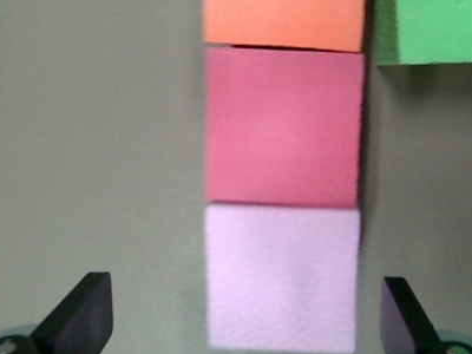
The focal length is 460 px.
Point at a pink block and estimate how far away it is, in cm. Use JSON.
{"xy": [281, 263], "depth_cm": 18.1}
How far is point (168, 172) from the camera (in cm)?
23.9
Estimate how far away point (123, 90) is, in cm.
23.4
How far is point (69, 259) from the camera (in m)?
0.252
